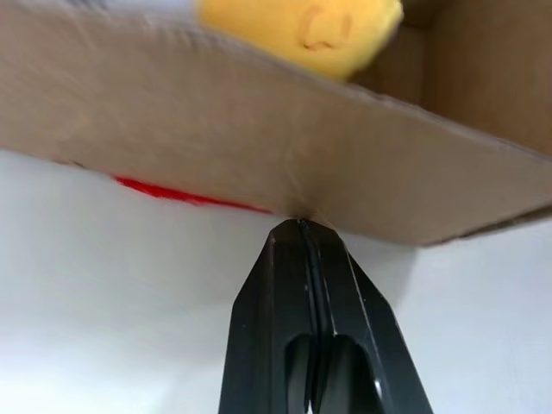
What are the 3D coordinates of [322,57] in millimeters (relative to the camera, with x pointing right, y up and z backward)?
(13, 41, -93)

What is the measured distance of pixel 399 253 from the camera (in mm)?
112

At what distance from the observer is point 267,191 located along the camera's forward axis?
0.083m

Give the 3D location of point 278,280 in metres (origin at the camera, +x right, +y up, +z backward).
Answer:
(0.000, -0.014, -0.064)

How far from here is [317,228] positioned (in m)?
0.078

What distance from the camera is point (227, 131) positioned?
6.1 cm

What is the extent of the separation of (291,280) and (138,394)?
0.193 feet

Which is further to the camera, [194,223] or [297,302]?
[194,223]

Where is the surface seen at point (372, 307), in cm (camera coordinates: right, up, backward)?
(1.8, -1.8, -6.3)

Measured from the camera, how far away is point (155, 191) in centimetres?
10.1

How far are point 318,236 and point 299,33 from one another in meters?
0.056

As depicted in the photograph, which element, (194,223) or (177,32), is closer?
(177,32)

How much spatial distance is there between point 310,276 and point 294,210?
29 millimetres

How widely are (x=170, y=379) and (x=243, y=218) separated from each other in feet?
0.156

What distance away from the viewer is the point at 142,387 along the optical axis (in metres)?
0.090

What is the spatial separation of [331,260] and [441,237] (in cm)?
5.2

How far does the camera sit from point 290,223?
3.15 inches

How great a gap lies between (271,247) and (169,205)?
44 millimetres

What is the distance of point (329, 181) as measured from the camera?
73mm

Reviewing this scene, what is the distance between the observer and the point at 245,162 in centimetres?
7.0
